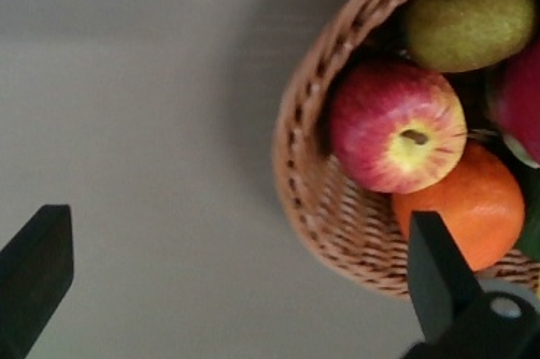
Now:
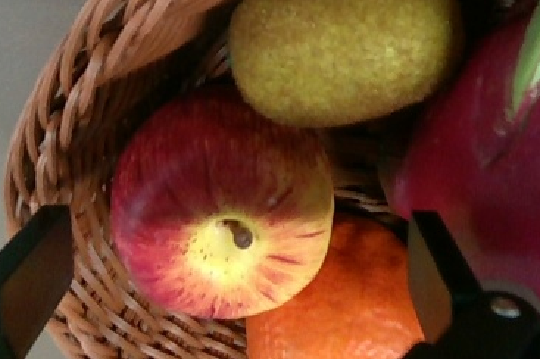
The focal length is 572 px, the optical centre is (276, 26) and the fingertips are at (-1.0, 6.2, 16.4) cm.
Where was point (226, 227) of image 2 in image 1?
[406, 136]
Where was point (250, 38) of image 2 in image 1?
[427, 23]
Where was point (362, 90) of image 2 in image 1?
[491, 47]
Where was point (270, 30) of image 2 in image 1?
[440, 17]
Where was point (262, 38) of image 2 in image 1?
[436, 22]
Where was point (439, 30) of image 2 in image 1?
[529, 12]
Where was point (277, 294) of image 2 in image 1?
[438, 173]
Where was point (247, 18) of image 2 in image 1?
[424, 11]
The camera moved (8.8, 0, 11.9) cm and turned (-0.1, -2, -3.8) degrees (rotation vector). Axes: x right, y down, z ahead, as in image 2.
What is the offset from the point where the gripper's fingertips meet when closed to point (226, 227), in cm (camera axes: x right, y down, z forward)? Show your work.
In image 1: (406, 136)
Lens distortion: small
Corrected for the turn = (406, 136) rotated by (0.1, 2, 3.8) degrees = (419, 145)
Parallax in x = 419 - 226 = 193 px
Pixels from centre = 419 - 276 = 143 px
Depth = (focal length * move right - pixels from centre * move ahead) / parallax = (572 * 8.8 - 143 * 11.9) / 193 = (5033.6 - 1701.7) / 193 = 3331.9 / 193 = 17.3 cm
Right of the camera = (x - centre x) * depth / focal length = (226 - 276) * 17.3 / 572 = -1.5 cm
Down from the camera = (y - centre y) * depth / focal length = (227 - 26) * 17.3 / 572 = 6.1 cm
Offset = (right, down, depth) - fingertips = (-1.5, 6.1, 17.3) - (-1.0, 6.2, 16.4) = (-0.5, -0.1, 0.9) cm
Is that point where the fingertips would close? maybe
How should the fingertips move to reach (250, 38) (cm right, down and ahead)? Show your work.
In image 1: (427, 23)
Lens distortion: small
Corrected for the turn = (427, 23) rotated by (0.1, 2, 3.8) degrees = (448, 33)
Parallax in x = 448 - 250 = 198 px
Pixels from centre = 448 - 276 = 172 px
Depth = (focal length * move right - pixels from centre * move ahead) / parallax = (572 * 8.8 - 172 * 11.9) / 198 = (5033.6 - 2046.8) / 198 = 2986.8 / 198 = 15.1 cm
Right of the camera = (x - centre x) * depth / focal length = (250 - 276) * 15.1 / 572 = -0.7 cm
Down from the camera = (y - centre y) * depth / focal length = (38 - 26) * 15.1 / 572 = 0.3 cm
Offset = (right, down, depth) - fingertips = (-0.7, 0.3, 15.1) - (-1.0, 6.2, 16.4) = (0.3, -5.9, -1.3) cm
Is that point where the fingertips would close? no
